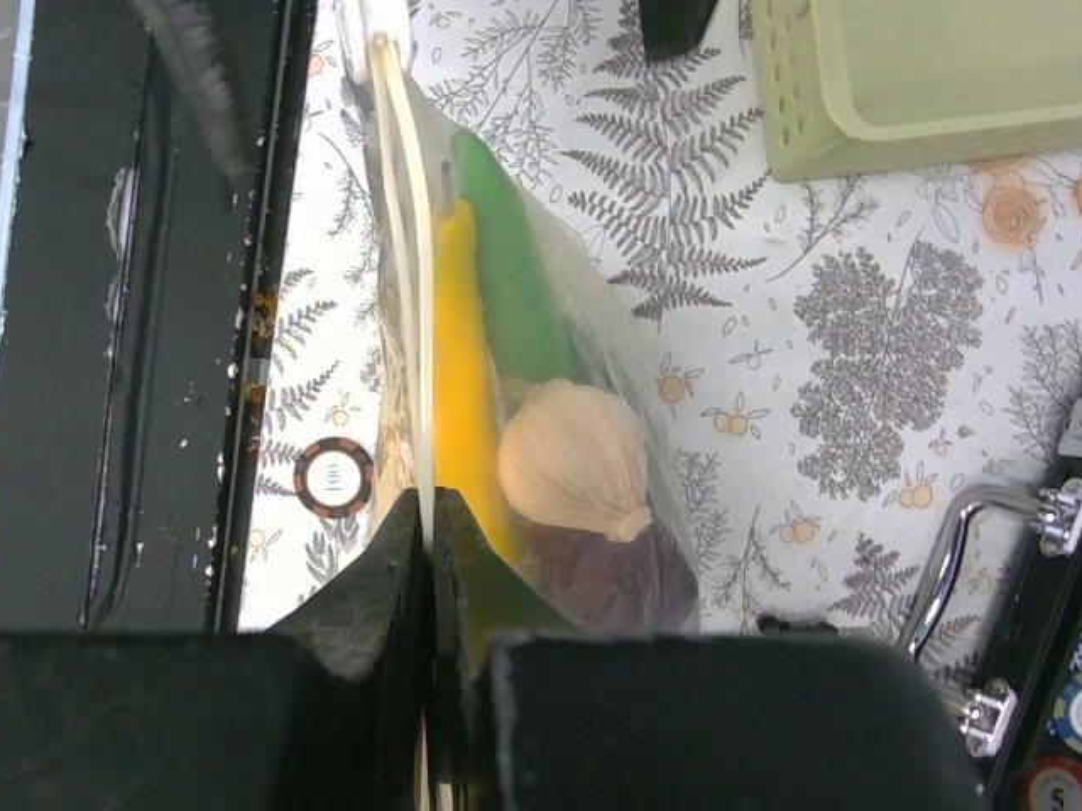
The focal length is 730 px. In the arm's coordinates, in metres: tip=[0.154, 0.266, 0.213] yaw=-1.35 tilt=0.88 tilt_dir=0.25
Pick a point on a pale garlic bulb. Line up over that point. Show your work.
Pale garlic bulb: pixel (572, 457)
Where the gripper would land: (449, 453)
Offset right in the picture: about 0.036 m
Offset up in the picture: about 0.007 m
Picture right, in the arm's axes = (cos(yaw), sin(yaw)) = (cos(-1.35), sin(-1.35)) = (0.219, -0.976)
Picture up, in the arm's axes = (-sin(yaw), cos(yaw)) = (0.976, 0.219)
Move = offset right * picture right + offset up * picture up = 0.036 * (0.219, -0.976) + 0.007 * (0.976, 0.219) = (0.015, -0.034) m
New position = tip + move = (0.154, 0.266) + (0.015, -0.034) = (0.169, 0.232) m
Length of the move = sqrt(0.015^2 + (-0.034)^2) = 0.037 m
Lined up already (within 0.02 m)? 0.037 >= 0.02, so no
